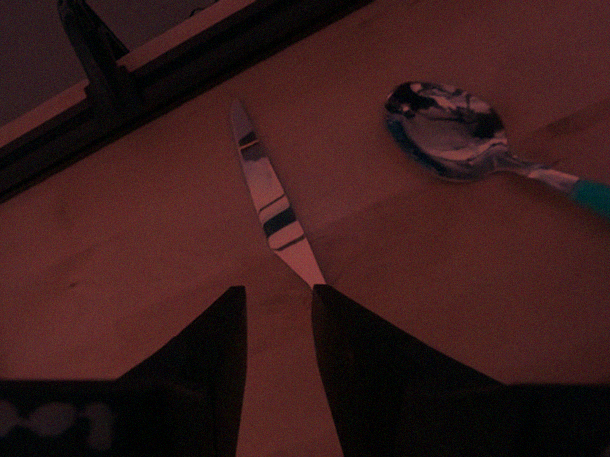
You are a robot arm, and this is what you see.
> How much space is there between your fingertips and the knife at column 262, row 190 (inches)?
~4.2 inches
